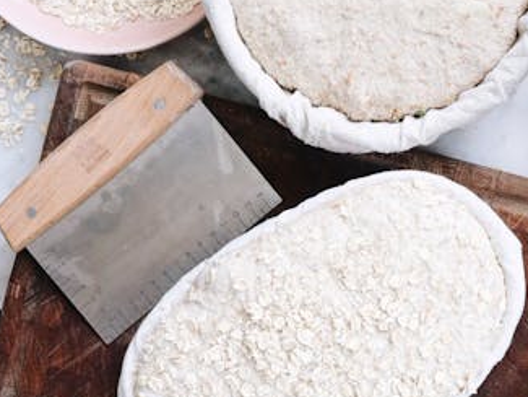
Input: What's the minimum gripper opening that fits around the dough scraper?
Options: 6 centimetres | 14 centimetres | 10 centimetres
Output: 14 centimetres
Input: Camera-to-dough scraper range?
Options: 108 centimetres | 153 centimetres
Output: 108 centimetres
